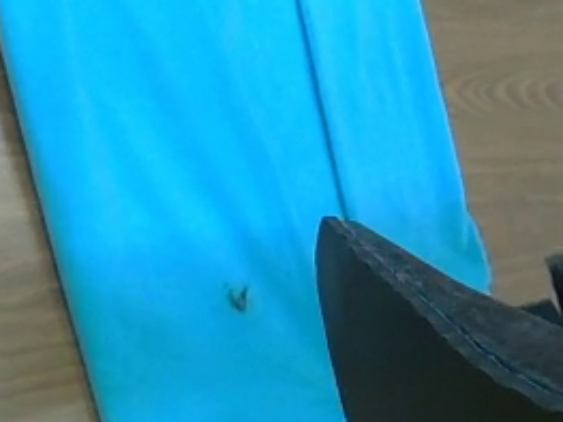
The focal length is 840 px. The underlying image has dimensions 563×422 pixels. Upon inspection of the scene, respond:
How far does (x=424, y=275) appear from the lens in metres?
0.118

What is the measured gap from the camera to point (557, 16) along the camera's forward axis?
1.791 feet

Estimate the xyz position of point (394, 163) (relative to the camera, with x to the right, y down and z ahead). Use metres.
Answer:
(0.054, -0.023, 0.424)

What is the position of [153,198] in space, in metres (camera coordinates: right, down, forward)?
(-0.050, -0.005, 0.321)

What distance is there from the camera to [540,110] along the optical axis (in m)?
0.526

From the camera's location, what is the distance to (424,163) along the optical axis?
440 mm

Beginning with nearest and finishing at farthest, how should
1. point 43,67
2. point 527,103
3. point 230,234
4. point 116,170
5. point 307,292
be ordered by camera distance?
point 43,67 → point 116,170 → point 230,234 → point 307,292 → point 527,103

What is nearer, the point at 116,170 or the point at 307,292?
the point at 116,170

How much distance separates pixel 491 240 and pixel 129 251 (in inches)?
9.46

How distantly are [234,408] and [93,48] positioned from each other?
0.153 metres

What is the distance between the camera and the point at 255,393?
1.158 ft

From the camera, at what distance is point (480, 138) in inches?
18.96

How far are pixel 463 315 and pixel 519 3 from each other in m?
0.449

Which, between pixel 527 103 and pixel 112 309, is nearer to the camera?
pixel 112 309

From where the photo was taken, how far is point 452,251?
450 mm

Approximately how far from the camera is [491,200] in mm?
485

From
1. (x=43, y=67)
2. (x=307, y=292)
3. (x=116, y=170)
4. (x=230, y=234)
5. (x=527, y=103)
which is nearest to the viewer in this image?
(x=43, y=67)

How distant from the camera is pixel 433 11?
457 millimetres

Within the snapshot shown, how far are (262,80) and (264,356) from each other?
117 millimetres

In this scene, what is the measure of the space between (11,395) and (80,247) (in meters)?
0.056

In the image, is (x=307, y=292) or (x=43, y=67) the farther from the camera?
(x=307, y=292)

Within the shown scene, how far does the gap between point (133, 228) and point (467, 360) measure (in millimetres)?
233

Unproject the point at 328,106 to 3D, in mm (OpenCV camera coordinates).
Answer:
(21, -48, 391)
